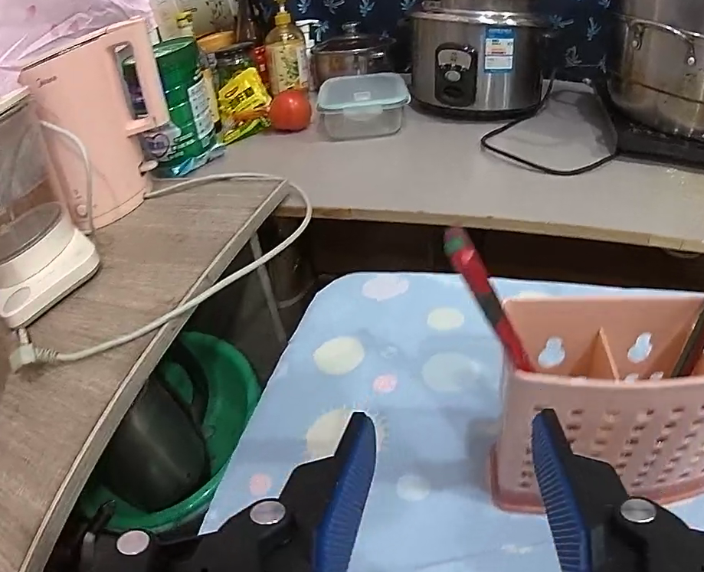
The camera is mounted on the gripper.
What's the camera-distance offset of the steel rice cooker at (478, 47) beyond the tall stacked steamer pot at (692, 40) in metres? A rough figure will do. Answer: 0.20 metres
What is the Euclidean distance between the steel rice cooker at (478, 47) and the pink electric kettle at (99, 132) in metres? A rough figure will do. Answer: 0.57 metres
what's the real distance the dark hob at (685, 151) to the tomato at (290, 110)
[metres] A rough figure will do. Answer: 0.65 metres
